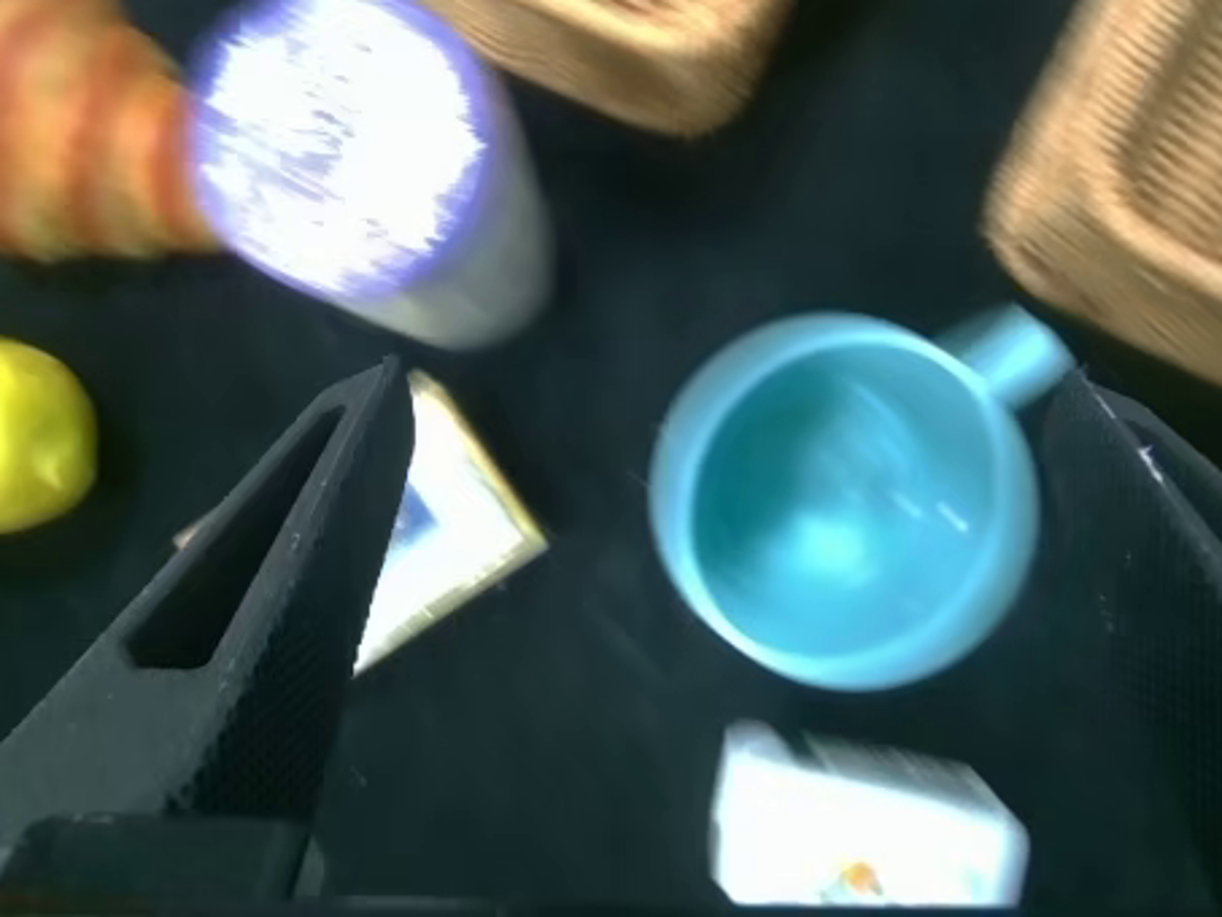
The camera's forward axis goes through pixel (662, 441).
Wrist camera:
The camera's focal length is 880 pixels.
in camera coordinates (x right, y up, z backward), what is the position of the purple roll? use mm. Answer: (-59, 50, -172)
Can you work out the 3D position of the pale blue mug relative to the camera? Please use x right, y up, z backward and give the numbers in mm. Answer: (46, -14, -222)
